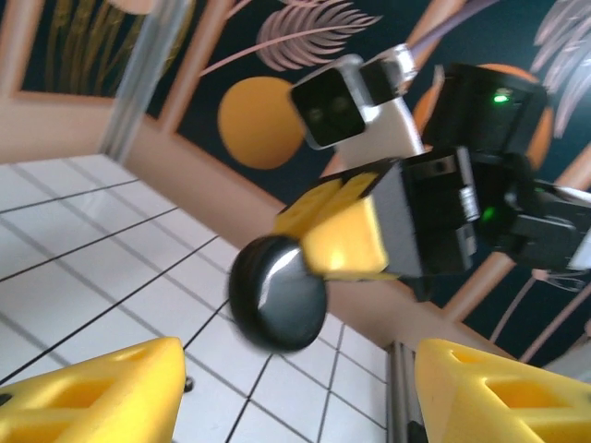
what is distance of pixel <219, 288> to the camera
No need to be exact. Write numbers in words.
fifty-nine centimetres
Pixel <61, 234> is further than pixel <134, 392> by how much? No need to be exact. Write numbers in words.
forty-three centimetres
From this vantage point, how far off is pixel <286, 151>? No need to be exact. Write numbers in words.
seventy-two centimetres
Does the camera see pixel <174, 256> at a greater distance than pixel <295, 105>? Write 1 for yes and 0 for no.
1
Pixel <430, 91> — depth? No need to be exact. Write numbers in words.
sixty-three centimetres
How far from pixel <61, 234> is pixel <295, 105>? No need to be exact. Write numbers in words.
forty-three centimetres
